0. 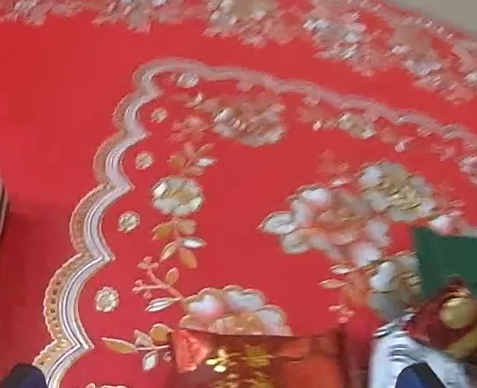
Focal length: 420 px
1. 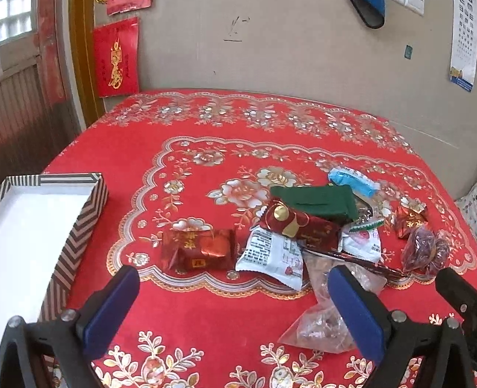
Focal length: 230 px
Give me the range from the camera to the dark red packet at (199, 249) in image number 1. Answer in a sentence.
I'd estimate 19.7 centimetres.
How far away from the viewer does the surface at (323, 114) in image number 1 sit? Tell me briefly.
55.5 centimetres, roughly.
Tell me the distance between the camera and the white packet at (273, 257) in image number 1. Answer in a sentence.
The depth is 19.7 centimetres.
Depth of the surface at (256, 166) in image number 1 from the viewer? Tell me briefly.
Looks like 34.3 centimetres.
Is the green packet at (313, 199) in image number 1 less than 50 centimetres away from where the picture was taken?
Yes
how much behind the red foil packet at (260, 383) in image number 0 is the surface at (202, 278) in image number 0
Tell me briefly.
Just about 5.4 centimetres.
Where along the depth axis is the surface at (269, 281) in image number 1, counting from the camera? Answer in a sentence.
That's 20.5 centimetres.
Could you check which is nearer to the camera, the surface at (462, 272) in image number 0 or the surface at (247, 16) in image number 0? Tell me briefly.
The surface at (462, 272) in image number 0, it seems.
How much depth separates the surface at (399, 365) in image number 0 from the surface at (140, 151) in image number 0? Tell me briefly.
9.0 centimetres farther.
